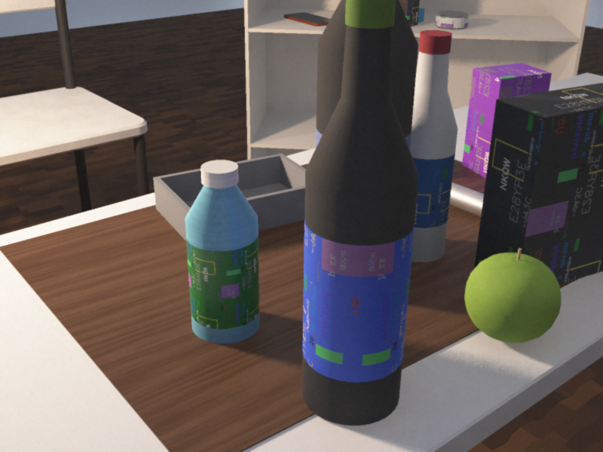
In camera coordinates, the surface at x=572, y=215 has a depth of 693 millimeters.
From the lens, the surface at x=315, y=303 is about 510 millimeters away.
From where the picture was taken, the bottle seen at x=433, y=145 is about 709 millimeters away.
The camera is separated from the surface at x=395, y=404 by 554 millimeters.
In camera coordinates, the surface at x=5, y=334 has a depth of 643 millimeters.
The image puts the surface at x=329, y=370 at a depth of 523 millimeters.
The camera is separated from the surface at x=580, y=145 by 658 millimeters.
The surface at x=436, y=183 has a depth from the camera of 728 millimeters.
